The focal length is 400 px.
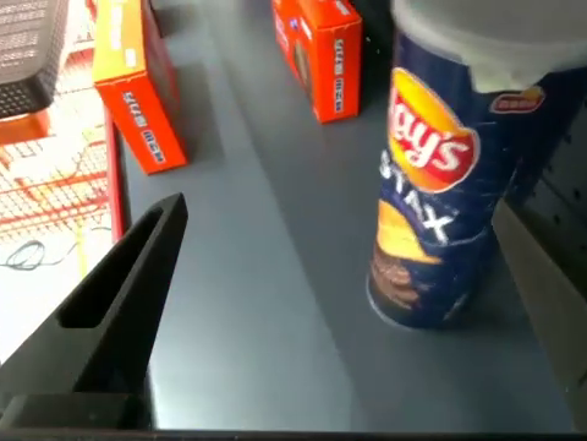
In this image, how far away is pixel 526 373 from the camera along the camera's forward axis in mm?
244

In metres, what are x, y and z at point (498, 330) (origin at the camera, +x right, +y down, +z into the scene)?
(0.139, 0.074, 0.262)

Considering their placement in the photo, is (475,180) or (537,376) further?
(537,376)

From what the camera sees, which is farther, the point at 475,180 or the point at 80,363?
the point at 475,180

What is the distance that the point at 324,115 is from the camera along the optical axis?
41.2cm

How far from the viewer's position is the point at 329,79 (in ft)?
1.272

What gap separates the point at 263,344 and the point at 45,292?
1289mm

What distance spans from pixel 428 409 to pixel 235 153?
11.12 inches

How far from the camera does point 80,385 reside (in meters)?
0.067

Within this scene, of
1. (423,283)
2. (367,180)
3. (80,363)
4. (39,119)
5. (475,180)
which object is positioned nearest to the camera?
(80,363)

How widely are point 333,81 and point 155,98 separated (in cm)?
16.6

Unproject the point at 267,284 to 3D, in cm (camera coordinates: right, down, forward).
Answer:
(-2.0, 5.0, 31.4)

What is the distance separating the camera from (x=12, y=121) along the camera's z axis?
2.186ft

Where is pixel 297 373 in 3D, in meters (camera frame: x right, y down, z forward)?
(0.003, 0.105, 0.275)

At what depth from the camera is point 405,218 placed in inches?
7.76

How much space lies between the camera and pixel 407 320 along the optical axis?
26.8 centimetres

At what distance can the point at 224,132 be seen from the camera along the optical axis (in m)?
0.424

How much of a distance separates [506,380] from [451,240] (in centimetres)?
11.9

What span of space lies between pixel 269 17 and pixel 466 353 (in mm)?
500

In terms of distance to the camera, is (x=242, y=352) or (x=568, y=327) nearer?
(x=568, y=327)

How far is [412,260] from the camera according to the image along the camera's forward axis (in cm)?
21.6

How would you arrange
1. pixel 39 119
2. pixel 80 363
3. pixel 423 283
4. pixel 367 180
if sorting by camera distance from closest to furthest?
pixel 80 363 → pixel 423 283 → pixel 367 180 → pixel 39 119

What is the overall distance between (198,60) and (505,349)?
18.14 inches
